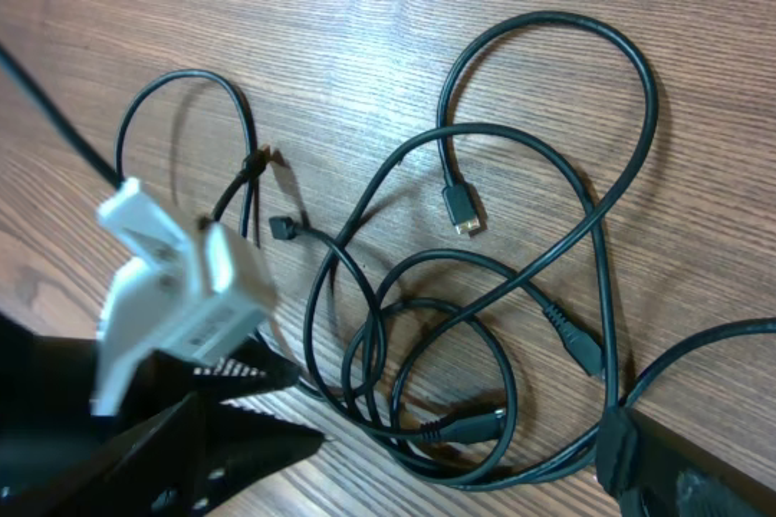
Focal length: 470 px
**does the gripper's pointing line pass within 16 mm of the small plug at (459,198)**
No.

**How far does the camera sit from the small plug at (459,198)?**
~250 mm.

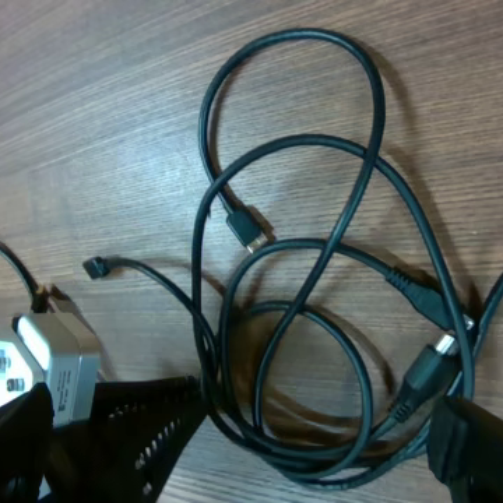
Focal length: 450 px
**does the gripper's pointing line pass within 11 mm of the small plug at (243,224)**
No.

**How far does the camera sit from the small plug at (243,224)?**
~265 mm.

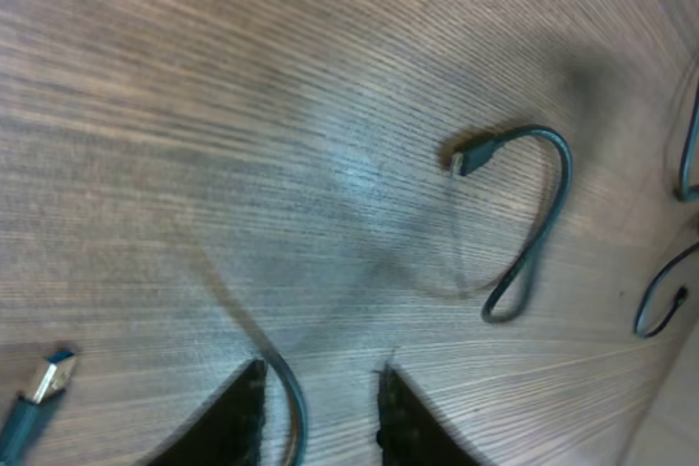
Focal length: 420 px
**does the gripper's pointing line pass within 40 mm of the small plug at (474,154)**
No.

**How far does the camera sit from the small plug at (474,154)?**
~201 mm.

